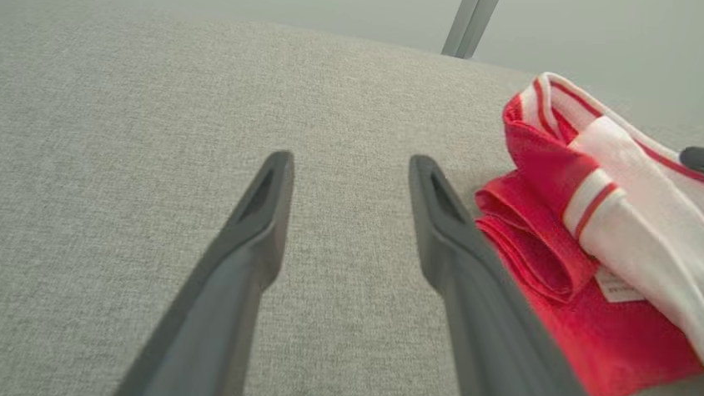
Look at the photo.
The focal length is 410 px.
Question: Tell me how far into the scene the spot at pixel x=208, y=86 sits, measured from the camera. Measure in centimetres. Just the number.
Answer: 27.5

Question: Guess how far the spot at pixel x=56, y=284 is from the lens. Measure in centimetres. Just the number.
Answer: 16.4

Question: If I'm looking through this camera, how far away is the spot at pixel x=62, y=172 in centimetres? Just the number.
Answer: 19.8

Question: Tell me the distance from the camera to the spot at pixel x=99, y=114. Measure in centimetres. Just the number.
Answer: 23.2

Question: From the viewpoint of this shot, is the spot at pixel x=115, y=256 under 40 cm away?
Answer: Yes.

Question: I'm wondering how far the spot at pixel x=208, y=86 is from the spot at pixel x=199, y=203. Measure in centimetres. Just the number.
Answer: 10.9

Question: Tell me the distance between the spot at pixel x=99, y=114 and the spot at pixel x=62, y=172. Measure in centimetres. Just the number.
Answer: 5.1

